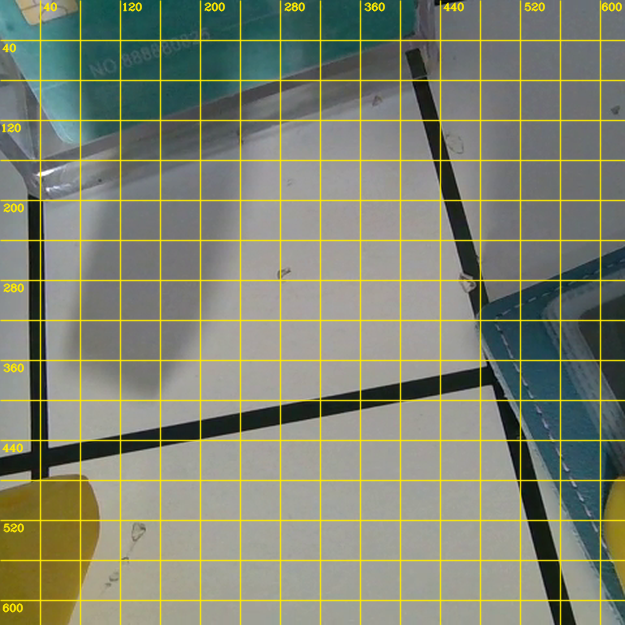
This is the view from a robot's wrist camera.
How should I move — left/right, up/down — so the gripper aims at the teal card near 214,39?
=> 30 millimetres to the left and 77 millimetres up to line up with the teal card near 214,39.
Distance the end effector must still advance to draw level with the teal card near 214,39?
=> 58 millimetres or so.
